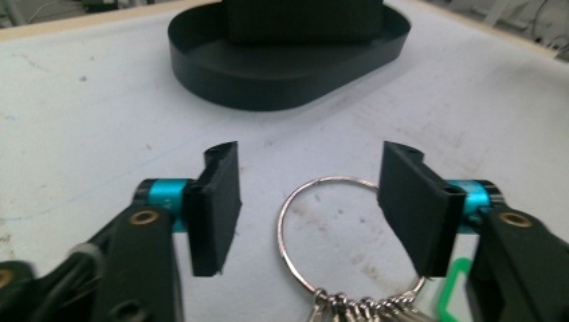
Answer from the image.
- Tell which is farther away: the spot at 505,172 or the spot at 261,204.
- The spot at 505,172.
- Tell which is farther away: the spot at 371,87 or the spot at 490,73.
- The spot at 490,73.
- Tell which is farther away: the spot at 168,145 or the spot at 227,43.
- The spot at 227,43.
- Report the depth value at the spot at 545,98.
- 0.324 meters.
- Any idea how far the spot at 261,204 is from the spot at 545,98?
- 0.354 meters.
